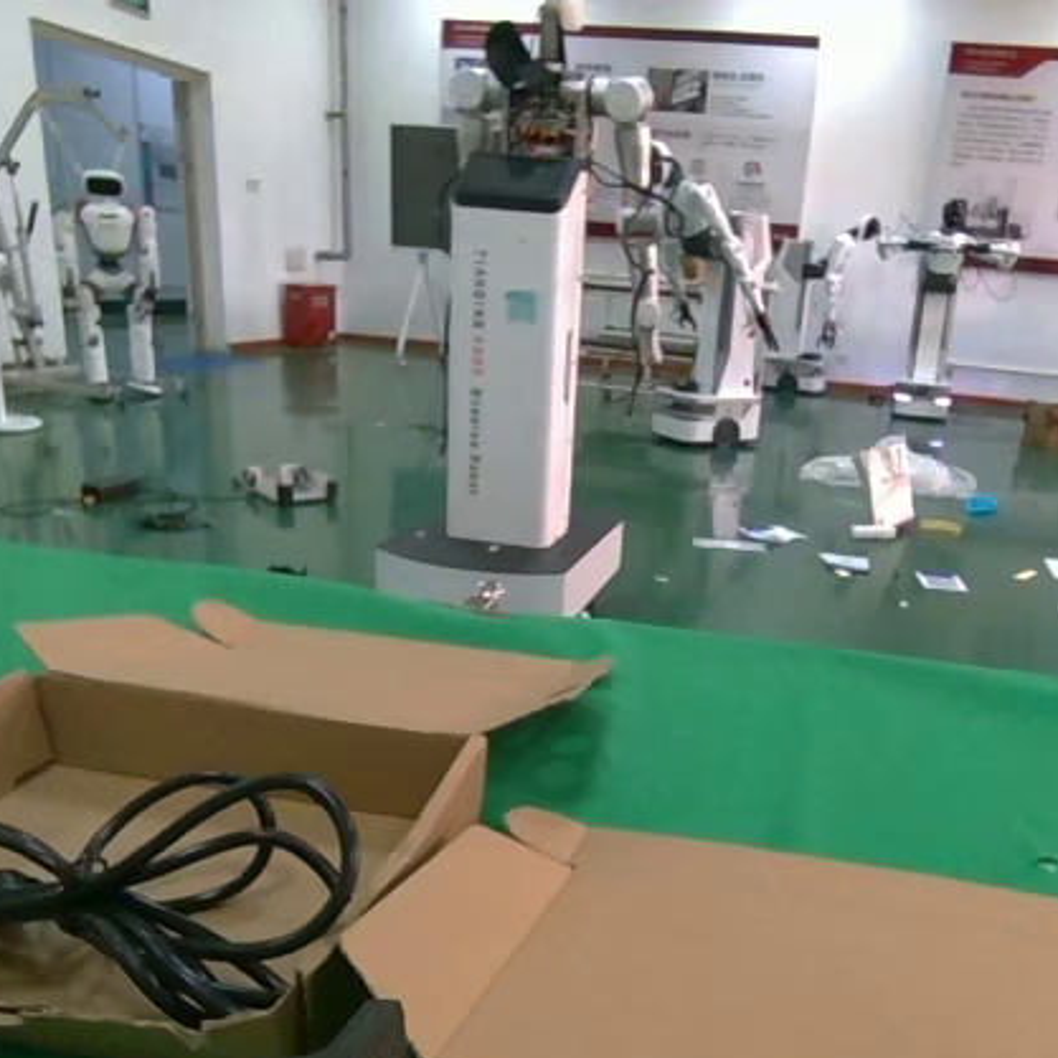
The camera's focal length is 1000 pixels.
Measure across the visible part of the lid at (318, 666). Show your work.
Actual size ≈ 31.1 cm
Endpoints: (22, 624), (564, 702)
Size in pixels = √((564 − 22)² + (702 − 624)²) = 548 px
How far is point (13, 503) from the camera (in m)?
3.738
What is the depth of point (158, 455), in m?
4.505
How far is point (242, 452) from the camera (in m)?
4.690
